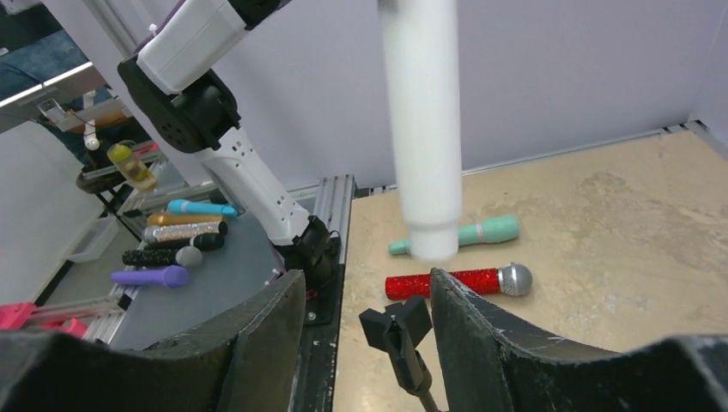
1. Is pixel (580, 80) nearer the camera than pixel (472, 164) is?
yep
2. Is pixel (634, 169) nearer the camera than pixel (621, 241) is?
nope
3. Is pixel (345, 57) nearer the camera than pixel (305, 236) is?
nope
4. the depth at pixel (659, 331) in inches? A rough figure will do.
about 19 inches
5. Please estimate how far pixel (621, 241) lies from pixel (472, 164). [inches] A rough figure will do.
about 15 inches
